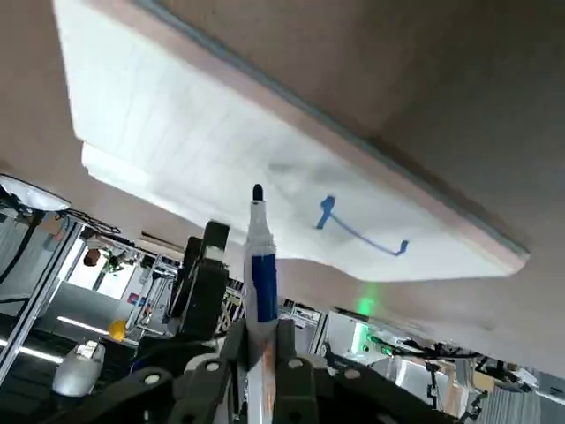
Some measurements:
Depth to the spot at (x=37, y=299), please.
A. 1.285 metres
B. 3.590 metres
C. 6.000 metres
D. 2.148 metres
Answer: A. 1.285 metres
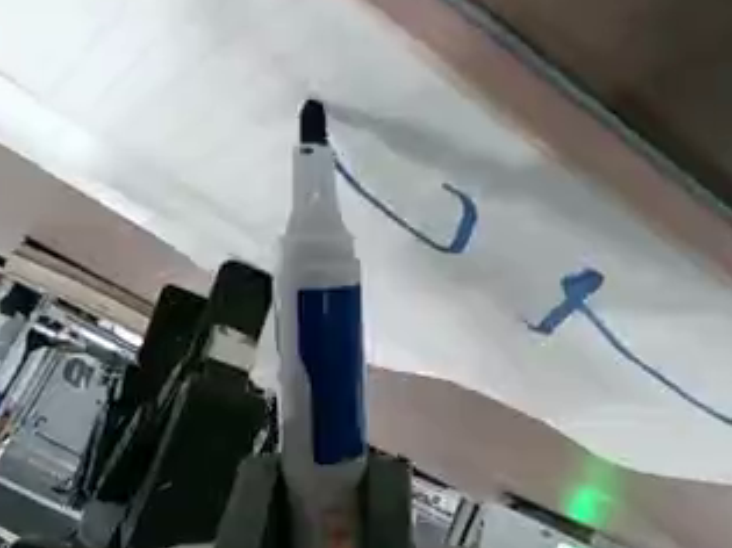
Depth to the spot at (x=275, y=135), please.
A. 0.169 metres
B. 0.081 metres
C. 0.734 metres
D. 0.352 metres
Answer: A. 0.169 metres
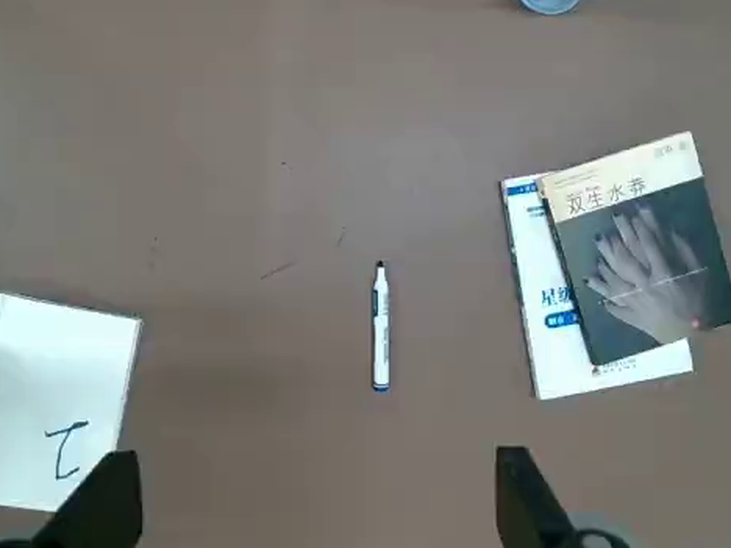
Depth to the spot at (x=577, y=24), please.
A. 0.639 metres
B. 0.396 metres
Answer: A. 0.639 metres
